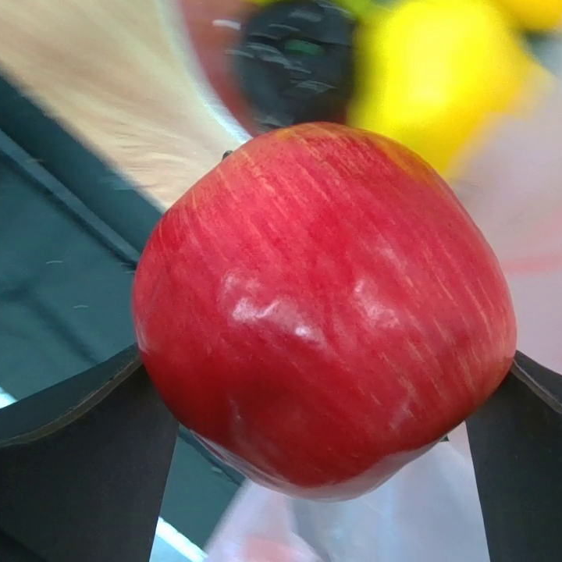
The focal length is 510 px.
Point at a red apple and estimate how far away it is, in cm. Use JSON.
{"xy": [325, 313], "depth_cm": 8.6}
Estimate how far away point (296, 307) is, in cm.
8.6
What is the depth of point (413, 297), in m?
0.09
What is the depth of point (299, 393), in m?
0.09
